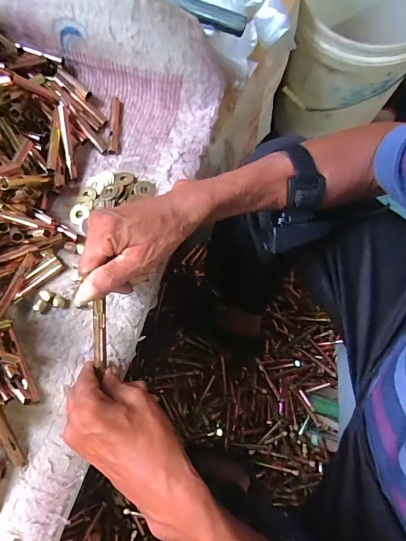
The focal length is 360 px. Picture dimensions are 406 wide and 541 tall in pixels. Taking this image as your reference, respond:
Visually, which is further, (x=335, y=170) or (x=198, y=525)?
(x=335, y=170)

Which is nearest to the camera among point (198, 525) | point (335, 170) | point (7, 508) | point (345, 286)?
point (198, 525)

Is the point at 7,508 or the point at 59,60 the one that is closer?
the point at 7,508

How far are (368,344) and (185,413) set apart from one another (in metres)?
0.418

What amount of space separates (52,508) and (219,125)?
21.07 inches

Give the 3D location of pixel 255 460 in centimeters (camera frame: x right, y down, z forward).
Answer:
(11.4, 42.7, 77.6)

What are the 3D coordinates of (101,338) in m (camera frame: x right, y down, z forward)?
(-0.095, 0.064, 0.317)

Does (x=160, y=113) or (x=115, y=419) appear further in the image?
(x=160, y=113)

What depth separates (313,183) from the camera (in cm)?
37.6

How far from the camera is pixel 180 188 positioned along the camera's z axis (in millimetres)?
353

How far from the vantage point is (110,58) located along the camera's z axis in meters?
0.464

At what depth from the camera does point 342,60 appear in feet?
2.766

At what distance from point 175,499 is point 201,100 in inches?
18.05

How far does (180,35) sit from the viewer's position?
1.523 ft

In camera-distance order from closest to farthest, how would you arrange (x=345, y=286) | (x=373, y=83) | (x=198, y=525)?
(x=198, y=525) < (x=345, y=286) < (x=373, y=83)

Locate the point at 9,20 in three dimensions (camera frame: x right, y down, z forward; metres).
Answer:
(-0.245, -0.310, 0.451)

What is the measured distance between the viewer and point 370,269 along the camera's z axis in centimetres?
49.0

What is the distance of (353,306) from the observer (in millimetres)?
498

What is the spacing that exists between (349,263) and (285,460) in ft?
1.669

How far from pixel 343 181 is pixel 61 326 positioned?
0.332 m

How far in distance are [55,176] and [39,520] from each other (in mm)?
363

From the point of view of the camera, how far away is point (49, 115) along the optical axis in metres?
0.456

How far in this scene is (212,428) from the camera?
75.9cm
